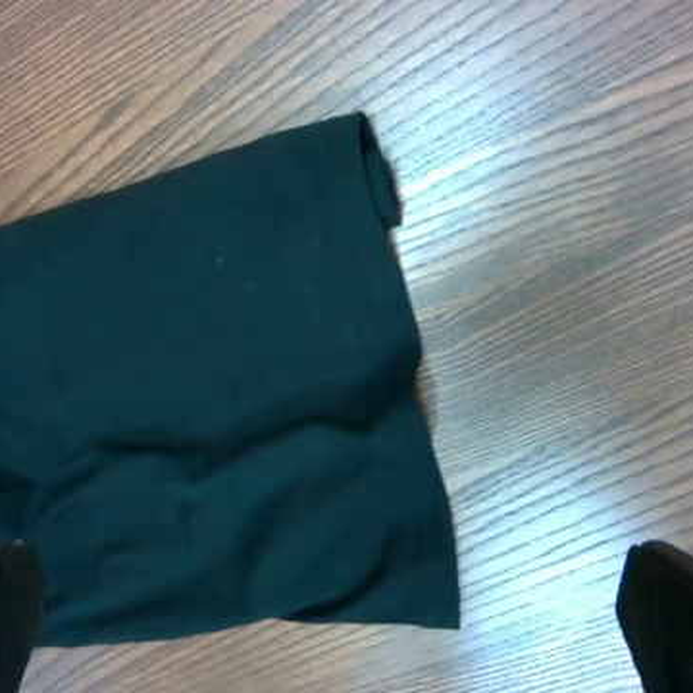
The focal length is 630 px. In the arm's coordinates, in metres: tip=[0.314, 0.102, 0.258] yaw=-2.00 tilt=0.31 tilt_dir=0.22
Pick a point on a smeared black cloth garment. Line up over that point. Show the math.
Smeared black cloth garment: pixel (110, 385)
Going straight down, the gripper lands at: (421, 321)
Gap right in the picture ≈ -0.196 m
Gap up in the picture ≈ -0.049 m
Picture right, in the arm's axes = (cos(yaw), sin(yaw)) = (cos(-2.00), sin(-2.00)) = (-0.416, -0.909)
Picture up, in the arm's axes = (-sin(yaw), cos(yaw)) = (0.909, -0.416)
Move = gap right × picture right + gap up × picture up = -0.196 × (-0.416, -0.909) + (-0.049) × (0.909, -0.416) = (0.037, 0.199) m
Target = tip + move = (0.314, 0.102) + (0.037, 0.199) = (0.351, 0.301) m
Distance to move = √(0.037² + 0.199²) = 0.202 m
Lined up before the move (within 0.02 m)? 0.202 ≥ 0.02, so no
